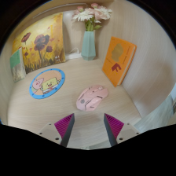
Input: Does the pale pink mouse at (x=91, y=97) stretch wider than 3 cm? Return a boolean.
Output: True
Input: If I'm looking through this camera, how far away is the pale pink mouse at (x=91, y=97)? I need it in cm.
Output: I'd say 20.1 cm.
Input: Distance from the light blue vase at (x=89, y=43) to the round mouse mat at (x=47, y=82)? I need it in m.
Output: My estimate is 0.307 m.
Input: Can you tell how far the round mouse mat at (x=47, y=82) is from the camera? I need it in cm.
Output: Maybe 28.8 cm.
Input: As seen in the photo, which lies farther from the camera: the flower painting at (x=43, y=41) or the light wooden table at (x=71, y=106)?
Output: The flower painting.
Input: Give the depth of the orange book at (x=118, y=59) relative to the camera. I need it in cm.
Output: 22.6 cm, roughly.
